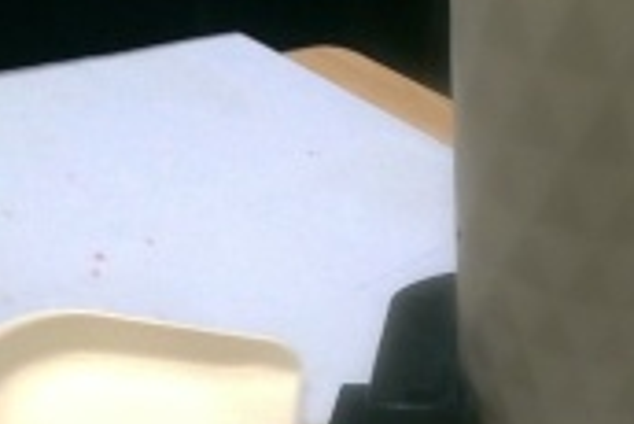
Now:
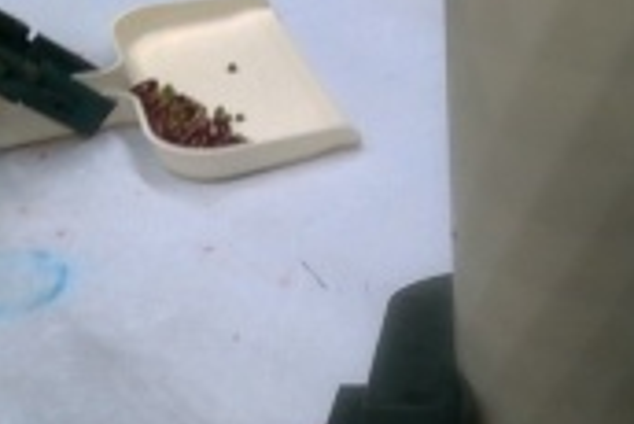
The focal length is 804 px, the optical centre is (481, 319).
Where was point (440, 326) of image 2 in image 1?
on the gripper
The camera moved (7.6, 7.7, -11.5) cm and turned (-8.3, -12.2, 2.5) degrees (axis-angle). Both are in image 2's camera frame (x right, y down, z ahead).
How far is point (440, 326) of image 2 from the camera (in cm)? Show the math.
Match in image 1: it moves with the camera, so can't triangulate
Depth by eye ≈ 9.3 cm
